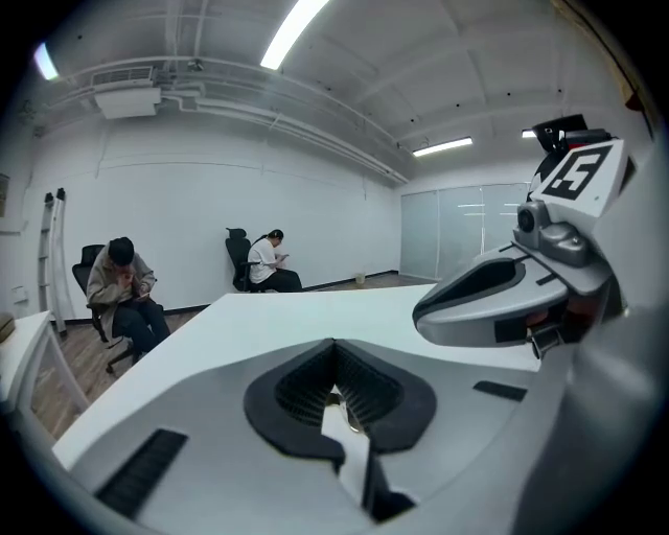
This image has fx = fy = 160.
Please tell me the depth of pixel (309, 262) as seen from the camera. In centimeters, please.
The depth of pixel (309, 262) is 285.5 cm.
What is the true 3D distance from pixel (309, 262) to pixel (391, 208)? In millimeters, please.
Between pixel (309, 262) and pixel (391, 208), the distance is 3013 mm.
